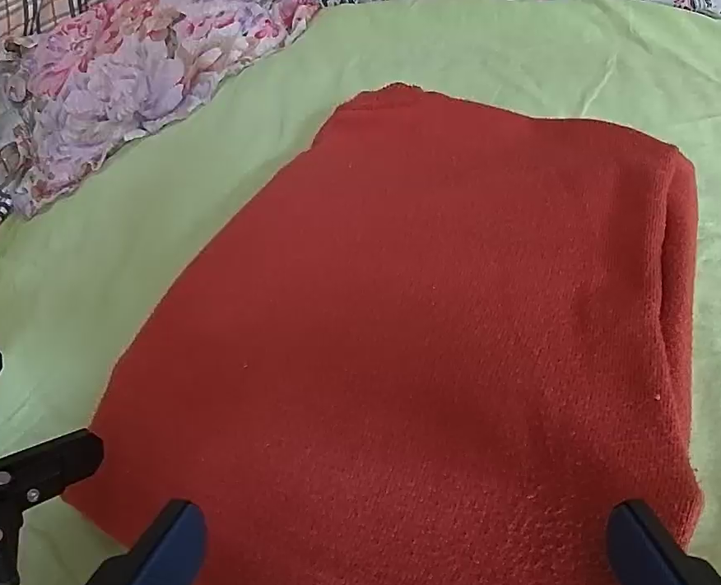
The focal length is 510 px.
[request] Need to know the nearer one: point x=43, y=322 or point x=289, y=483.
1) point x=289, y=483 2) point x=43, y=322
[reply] 1
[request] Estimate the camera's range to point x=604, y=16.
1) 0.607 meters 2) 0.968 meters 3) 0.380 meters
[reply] 3
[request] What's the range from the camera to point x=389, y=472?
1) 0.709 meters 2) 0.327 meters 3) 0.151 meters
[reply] 3
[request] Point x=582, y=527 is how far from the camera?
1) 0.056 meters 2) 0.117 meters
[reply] 2
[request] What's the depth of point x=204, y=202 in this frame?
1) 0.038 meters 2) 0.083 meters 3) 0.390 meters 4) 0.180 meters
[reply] 3
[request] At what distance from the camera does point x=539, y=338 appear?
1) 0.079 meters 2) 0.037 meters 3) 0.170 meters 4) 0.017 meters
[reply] 3
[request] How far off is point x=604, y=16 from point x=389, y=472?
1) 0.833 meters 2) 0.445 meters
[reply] 2
